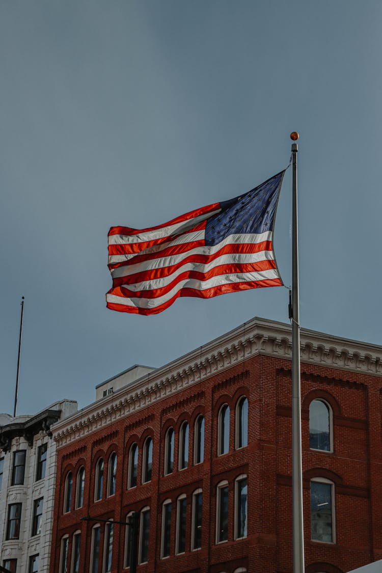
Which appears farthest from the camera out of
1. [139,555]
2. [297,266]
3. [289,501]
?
[139,555]

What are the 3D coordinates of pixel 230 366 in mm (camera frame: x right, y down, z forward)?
(1663, 3391, 38781)

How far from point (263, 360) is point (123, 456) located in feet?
40.1

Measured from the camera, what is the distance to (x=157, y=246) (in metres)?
22.6

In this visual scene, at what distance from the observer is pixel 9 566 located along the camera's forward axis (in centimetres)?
5447

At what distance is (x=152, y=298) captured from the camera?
2238 centimetres

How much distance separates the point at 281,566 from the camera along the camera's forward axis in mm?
34531

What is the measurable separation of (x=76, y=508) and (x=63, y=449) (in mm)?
4114

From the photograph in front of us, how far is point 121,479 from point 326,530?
12660mm

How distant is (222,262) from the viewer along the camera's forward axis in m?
21.8

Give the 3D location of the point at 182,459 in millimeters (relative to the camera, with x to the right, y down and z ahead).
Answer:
(-376, 7722, 41156)

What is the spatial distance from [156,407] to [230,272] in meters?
23.4

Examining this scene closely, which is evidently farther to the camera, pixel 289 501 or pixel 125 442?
pixel 125 442

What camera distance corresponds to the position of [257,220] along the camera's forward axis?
21.7 m

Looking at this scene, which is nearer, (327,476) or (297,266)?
(297,266)

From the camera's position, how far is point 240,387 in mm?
38000

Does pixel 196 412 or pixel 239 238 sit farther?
pixel 196 412

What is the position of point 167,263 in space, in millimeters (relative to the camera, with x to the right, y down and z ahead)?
(-578, -560, 22469)

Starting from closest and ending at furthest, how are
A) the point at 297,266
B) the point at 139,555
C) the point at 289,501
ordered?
the point at 297,266 < the point at 289,501 < the point at 139,555

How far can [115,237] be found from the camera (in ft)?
75.3

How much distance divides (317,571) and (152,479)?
33.9 ft

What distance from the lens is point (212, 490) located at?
38156 mm

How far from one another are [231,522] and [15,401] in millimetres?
31430
